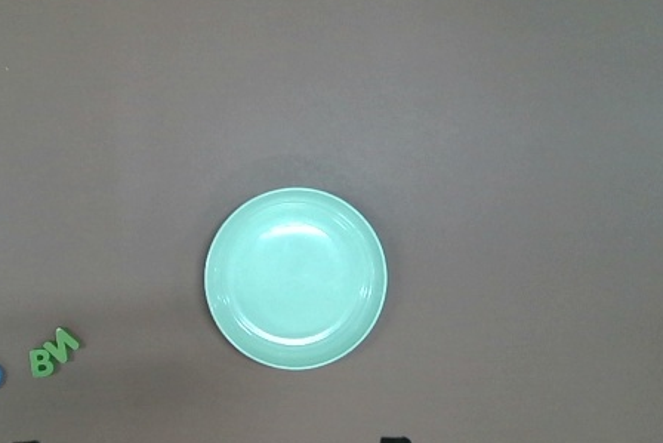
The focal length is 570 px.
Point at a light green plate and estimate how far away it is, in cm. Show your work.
Position in the image: (296, 267)
Edges: (215, 238), (376, 319)
Size in pixels = √((376 − 215)² + (319 − 238)²) = 180 px
Real size ≈ 19.8 cm
Depth = focal length × real size / size in pixels = 570 × 19.8 / 180 = 62.7 cm
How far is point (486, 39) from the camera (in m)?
0.640
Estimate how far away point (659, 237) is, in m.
0.651
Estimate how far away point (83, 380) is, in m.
0.647
